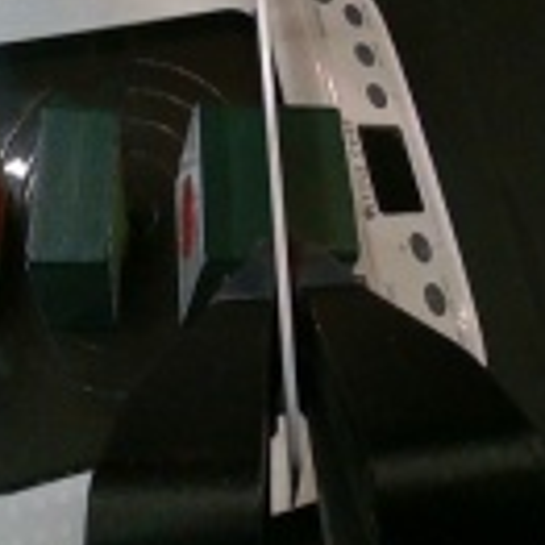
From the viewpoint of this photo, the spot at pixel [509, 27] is 284 mm away.
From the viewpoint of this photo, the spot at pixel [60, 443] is 183 mm away.
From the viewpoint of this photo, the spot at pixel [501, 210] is 259 mm away.
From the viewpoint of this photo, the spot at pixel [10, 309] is 191 mm away.
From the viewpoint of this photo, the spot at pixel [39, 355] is 189 mm away.
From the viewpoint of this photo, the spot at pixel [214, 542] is 73 mm away.
